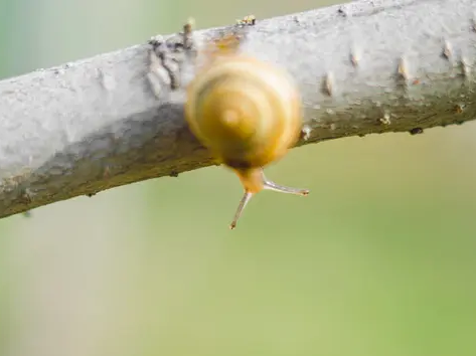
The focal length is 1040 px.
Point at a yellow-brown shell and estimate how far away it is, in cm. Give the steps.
Location: (244, 111)
Opposite edges: (193, 79), (294, 143)
Size in the image = sqrt((294 - 193)^2 + (143 - 79)^2) = 120 px
Real size: about 1.9 cm
Depth = focal length * real size / size in the image = 1040 * 1.9 / 120 = 16.5 cm
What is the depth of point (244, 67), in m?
0.165
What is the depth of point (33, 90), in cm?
17.5
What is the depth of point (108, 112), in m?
0.171
